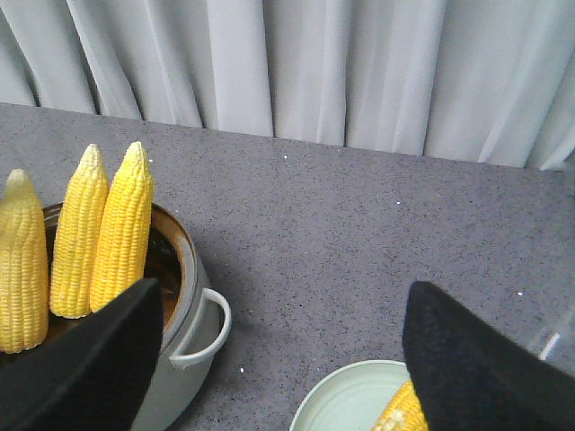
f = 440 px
<question>To make the centring error on the corn worse, should the camera be rotated right or left?
1) left 2) right</question>
<answer>2</answer>
<question>Sliding the camera sideways to get the corn out of the shot quickest, which way should it move, right or left?
1) left 2) right</question>
<answer>2</answer>
